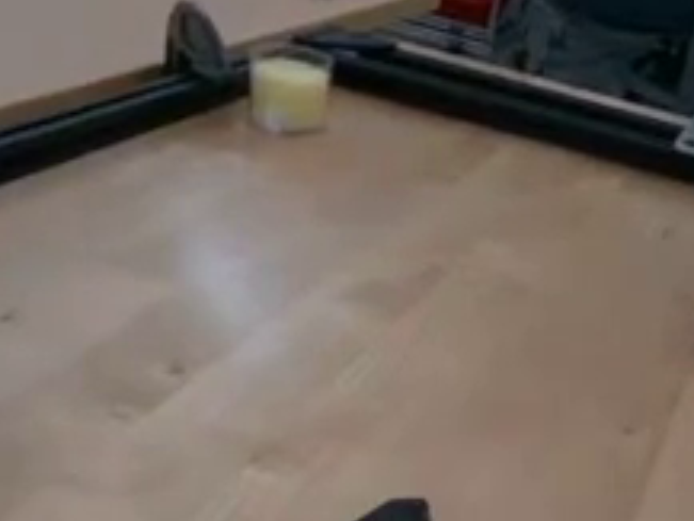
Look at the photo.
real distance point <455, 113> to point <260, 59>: 15.0 centimetres
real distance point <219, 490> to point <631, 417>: 17.3 centimetres
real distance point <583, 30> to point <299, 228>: 306.0 centimetres
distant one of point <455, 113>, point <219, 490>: Point <455, 113>
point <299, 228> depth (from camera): 56.5 centimetres
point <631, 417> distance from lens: 42.4 centimetres
